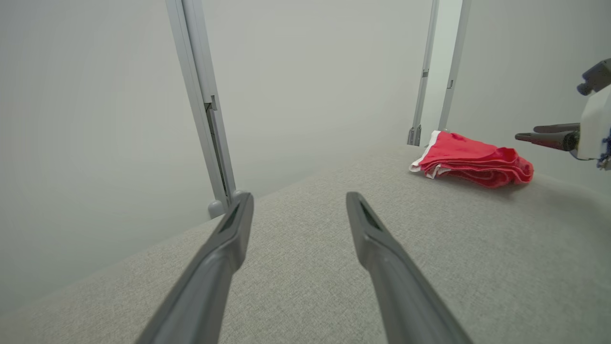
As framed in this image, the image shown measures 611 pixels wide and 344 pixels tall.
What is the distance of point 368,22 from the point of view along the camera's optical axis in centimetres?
78.3

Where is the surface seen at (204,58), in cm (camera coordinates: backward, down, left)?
(-51.4, -27.7, 22.6)

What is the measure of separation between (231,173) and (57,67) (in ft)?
1.289

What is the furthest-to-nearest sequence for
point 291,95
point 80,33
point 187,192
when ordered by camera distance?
point 291,95 > point 187,192 > point 80,33

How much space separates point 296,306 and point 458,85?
1.125 meters

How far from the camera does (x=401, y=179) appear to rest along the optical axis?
414 mm

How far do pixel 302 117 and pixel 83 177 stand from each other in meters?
0.558

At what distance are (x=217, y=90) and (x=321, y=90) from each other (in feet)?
1.123

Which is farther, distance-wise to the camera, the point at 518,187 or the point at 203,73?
the point at 203,73

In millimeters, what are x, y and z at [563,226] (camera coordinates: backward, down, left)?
(-292, 58, -341)

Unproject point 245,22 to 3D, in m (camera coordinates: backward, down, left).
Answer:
(-0.540, -0.377, 0.142)

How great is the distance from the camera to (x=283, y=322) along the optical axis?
0.194 metres

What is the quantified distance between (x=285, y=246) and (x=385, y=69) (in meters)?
0.907

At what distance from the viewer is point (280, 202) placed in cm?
38.4

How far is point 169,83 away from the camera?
1.575 feet

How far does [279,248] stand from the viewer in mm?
274

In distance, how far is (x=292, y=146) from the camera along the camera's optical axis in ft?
2.502

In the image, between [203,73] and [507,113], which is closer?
[203,73]

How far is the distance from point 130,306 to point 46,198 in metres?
0.369

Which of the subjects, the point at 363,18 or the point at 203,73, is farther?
the point at 363,18

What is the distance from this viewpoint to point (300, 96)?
715 millimetres

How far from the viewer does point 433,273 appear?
229mm

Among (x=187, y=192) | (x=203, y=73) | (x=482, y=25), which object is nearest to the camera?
(x=203, y=73)
